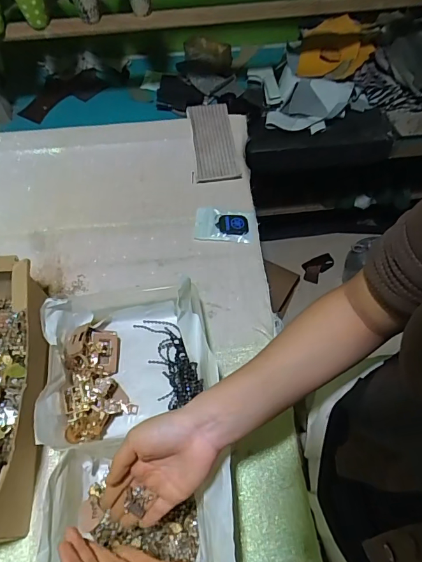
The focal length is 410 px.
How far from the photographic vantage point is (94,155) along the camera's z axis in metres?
0.763

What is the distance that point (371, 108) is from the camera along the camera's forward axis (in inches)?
37.99

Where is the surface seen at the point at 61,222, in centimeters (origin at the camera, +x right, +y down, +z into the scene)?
(-25.1, -9.8, 69.2)

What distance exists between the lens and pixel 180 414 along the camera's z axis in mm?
370

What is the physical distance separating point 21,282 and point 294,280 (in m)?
0.978

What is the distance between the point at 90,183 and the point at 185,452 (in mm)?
537

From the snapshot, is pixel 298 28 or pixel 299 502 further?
pixel 298 28

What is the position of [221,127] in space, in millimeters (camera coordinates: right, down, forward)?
(20, -289, 772)

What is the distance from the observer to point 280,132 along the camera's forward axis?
0.942 meters

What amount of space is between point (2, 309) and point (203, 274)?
0.301m

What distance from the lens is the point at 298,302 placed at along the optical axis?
133.0 centimetres

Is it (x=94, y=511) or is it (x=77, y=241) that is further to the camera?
(x=77, y=241)

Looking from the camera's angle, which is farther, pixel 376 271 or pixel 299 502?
pixel 299 502

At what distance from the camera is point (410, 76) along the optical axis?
35.66 inches

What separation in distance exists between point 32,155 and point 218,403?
614 millimetres

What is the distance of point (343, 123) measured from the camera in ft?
3.119

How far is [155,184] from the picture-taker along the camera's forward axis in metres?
0.743

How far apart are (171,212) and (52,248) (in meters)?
0.205

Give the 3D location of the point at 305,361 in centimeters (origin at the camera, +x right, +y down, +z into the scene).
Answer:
(8.9, 7.6, 38.8)

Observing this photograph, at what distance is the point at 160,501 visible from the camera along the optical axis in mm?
385

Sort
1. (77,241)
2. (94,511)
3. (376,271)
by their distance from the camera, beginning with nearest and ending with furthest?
(376,271)
(94,511)
(77,241)

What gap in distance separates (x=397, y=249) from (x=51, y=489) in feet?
1.297

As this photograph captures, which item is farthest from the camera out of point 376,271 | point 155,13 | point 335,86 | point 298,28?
point 298,28
